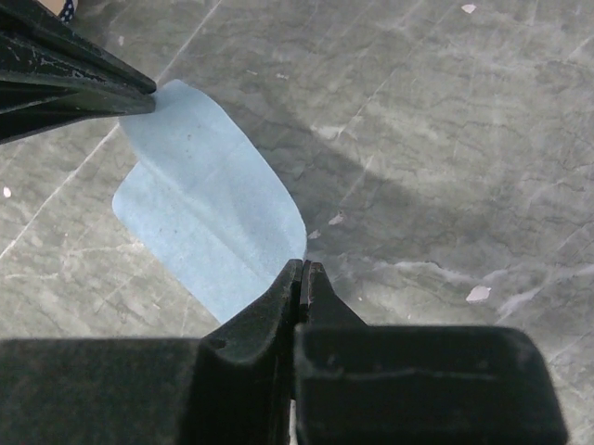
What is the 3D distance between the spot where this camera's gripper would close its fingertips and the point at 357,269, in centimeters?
6.4

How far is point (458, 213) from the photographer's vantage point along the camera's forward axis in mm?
189

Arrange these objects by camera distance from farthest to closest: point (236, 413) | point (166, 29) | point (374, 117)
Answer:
point (166, 29), point (374, 117), point (236, 413)

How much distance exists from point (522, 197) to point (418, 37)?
9.0 centimetres

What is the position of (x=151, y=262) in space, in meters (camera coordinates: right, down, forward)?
(-0.087, 0.024, 0.247)

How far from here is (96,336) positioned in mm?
266

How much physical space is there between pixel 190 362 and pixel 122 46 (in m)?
0.254

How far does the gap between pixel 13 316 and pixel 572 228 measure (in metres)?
0.345

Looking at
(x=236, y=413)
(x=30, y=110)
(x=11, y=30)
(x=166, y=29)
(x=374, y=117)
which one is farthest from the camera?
(x=166, y=29)

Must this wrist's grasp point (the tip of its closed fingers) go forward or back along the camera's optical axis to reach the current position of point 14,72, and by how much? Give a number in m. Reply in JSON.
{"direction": "back", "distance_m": 0.019}

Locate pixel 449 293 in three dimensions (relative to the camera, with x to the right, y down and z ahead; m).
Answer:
(0.075, 0.035, 0.193)

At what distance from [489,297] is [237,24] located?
191mm

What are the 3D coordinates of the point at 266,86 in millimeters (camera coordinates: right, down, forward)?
(-16, -72, 214)

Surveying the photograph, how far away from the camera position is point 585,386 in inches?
6.97

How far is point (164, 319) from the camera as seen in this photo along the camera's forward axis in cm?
24.8

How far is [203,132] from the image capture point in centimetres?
19.7

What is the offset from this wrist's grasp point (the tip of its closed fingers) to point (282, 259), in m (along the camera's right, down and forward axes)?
(-0.010, -0.001, 0.033)

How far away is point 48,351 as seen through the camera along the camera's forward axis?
0.034 m

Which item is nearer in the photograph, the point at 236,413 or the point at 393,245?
the point at 236,413

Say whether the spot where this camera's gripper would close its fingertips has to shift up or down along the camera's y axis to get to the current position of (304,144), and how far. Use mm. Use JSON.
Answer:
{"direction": "up", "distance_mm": 59}

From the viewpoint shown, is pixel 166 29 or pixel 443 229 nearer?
pixel 443 229

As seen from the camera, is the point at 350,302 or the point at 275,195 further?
the point at 350,302

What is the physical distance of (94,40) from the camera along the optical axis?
0.247m

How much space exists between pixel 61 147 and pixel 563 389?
312 mm

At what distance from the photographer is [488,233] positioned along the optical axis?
0.185 meters

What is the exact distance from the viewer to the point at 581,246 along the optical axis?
17.3 cm

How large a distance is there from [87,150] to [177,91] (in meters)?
0.096
